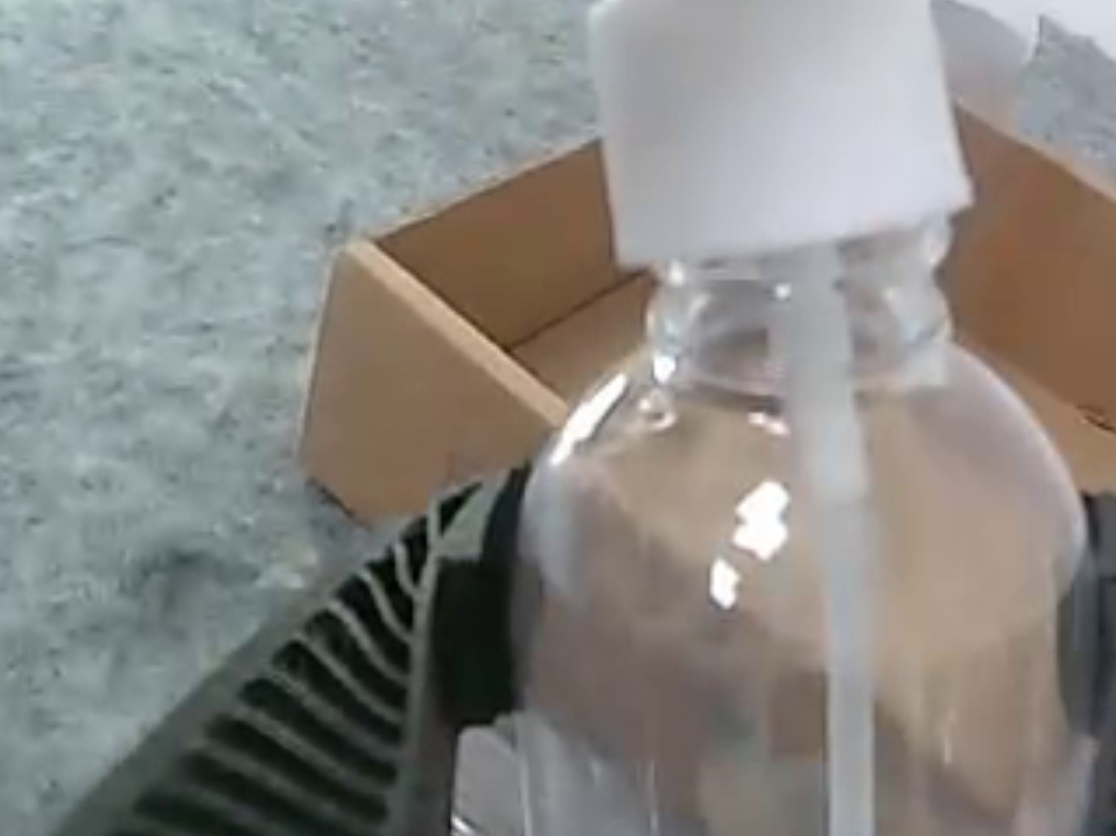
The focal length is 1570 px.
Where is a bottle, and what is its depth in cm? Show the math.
Pixel: (799, 536)
Edge pixels: (530, 486), (1068, 486)
Size in pixels = 1068 - 530 = 538 px
True size ≈ 4.0 cm
Distance from the camera = focal length × true size / size in pixels = 1570 × 4.0 / 538 = 11.7 cm
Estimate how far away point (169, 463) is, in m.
0.28
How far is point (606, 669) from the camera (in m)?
0.11
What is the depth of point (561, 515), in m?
0.12
